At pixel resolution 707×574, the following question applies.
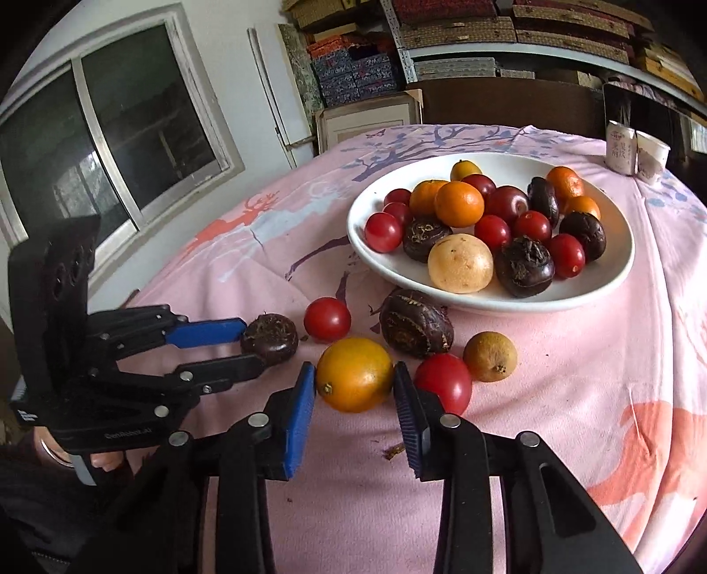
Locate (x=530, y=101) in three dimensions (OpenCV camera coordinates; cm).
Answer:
(73.2, -83.8, 72.7)

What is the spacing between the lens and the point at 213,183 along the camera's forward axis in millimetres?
1138

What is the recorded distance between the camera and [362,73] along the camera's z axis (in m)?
1.122

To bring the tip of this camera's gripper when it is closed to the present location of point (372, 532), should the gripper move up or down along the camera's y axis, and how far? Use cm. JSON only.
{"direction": "down", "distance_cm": 6.4}

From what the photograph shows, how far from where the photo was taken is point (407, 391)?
0.319ft

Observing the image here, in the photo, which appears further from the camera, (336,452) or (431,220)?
(431,220)

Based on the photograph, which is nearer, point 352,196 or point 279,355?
point 279,355

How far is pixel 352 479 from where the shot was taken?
0.107m

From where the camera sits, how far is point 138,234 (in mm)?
912

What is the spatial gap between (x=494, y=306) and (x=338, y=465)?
10.9cm

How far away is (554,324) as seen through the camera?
139 millimetres

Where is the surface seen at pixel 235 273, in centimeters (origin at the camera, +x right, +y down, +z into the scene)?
(-13.3, -3.1, 27.9)

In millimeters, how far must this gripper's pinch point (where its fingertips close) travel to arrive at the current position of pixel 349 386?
19

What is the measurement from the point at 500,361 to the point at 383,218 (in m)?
0.134

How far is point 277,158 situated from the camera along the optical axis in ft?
4.368

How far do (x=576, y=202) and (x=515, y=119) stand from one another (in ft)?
3.558

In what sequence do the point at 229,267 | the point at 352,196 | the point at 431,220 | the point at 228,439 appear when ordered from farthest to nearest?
the point at 352,196 > the point at 229,267 > the point at 431,220 > the point at 228,439

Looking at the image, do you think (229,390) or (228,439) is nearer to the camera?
(228,439)

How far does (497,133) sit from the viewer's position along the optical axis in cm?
45.0

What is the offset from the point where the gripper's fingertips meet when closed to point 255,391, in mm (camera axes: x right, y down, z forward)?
(-66, 22, 32)

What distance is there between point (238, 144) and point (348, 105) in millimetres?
630

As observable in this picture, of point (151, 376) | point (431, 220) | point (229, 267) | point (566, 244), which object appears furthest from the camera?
point (229, 267)

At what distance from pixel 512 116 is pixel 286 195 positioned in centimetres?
108.3

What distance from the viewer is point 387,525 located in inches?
3.44

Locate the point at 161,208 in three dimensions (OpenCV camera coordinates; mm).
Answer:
(-926, -441, 995)

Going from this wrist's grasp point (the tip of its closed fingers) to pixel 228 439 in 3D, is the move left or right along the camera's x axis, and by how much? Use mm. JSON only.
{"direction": "left", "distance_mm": 39}

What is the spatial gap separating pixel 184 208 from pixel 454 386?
4.332ft
